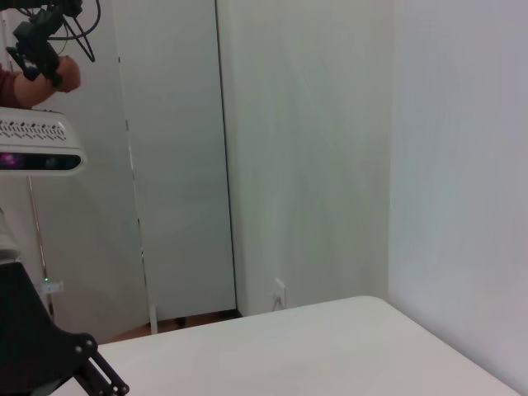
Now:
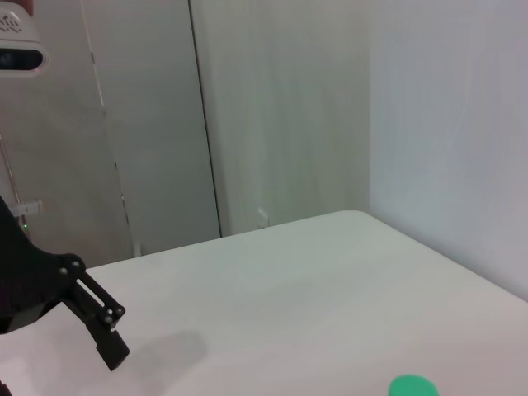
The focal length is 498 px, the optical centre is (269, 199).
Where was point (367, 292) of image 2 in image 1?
[380, 388]
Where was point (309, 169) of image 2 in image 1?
[328, 244]
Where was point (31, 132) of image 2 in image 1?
[62, 190]
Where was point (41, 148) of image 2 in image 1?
[70, 205]
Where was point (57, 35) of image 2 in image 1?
[96, 102]
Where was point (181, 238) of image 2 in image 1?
[196, 300]
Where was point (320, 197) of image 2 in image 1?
[337, 273]
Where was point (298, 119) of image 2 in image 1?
[319, 195]
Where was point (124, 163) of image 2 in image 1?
[147, 224]
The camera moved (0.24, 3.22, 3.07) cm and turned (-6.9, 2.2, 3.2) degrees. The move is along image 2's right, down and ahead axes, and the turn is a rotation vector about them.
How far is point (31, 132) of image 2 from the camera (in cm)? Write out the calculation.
Match in image 1: (62, 190)
Lens distortion: small
With the camera's turn undone = (62, 190) rotated by (6.9, -2.2, -3.2) degrees = (35, 141)
Disparity in y = 141 − 132 = 9 px, too small to triangulate
Estimated depth ≈ 192.0 cm
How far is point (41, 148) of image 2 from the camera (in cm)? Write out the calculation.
Match in image 1: (70, 205)
Lens distortion: small
With the camera's turn undone = (70, 205) rotated by (6.9, -2.2, -3.2) degrees = (45, 156)
Disparity in y = 156 − 148 = 8 px, too small to triangulate
Estimated depth ≈ 195.2 cm
